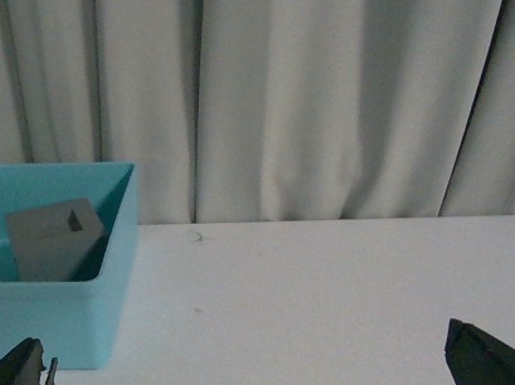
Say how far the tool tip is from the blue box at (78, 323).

33.3 cm

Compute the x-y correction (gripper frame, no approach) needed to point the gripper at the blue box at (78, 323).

9.6 cm left, then 20.5 cm down

